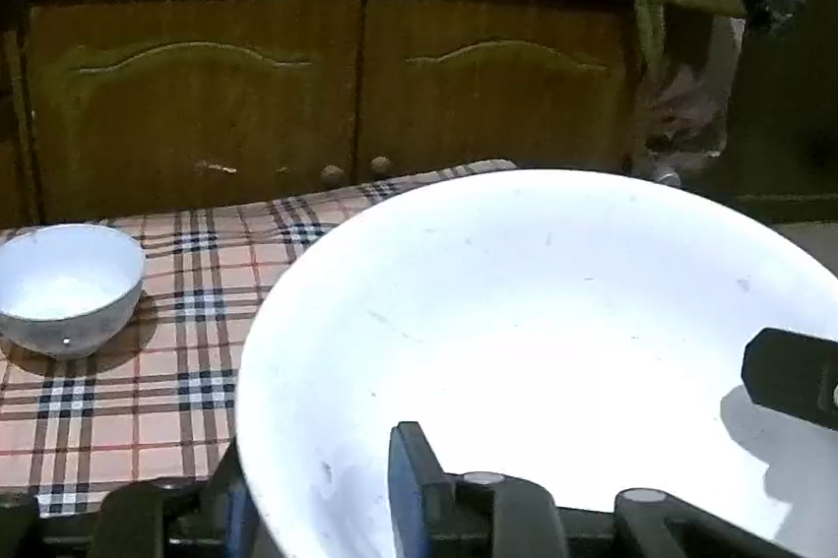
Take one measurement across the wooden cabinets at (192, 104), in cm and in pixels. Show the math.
Real size ≈ 37.5 cm
Endpoints: (33, 111), (356, 97)
Apparent size = √((356 - 33)² + (111 - 97)²) = 323 px
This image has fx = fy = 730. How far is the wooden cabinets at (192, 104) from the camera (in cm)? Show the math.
Distance = focal length × real size / apparent size = 730 × 37.5 / 323 = 84.8 cm
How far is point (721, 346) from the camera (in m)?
0.183
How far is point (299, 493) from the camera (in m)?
0.128
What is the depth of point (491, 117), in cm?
87.2
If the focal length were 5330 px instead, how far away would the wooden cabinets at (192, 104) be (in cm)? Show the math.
Distance = focal length × real size / apparent size = 5330 × 37.5 / 323 = 618.8 cm
